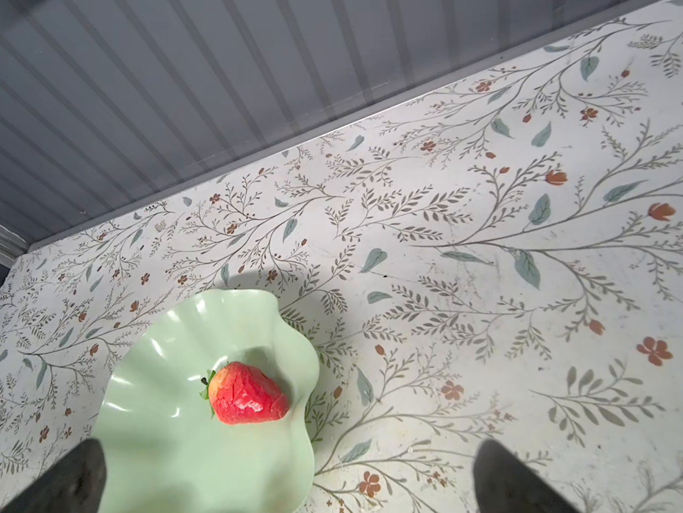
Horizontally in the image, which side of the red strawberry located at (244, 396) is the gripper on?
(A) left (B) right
B
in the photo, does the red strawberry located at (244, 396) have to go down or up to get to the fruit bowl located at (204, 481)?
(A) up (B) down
B
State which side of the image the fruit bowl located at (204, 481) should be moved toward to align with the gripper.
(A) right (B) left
A
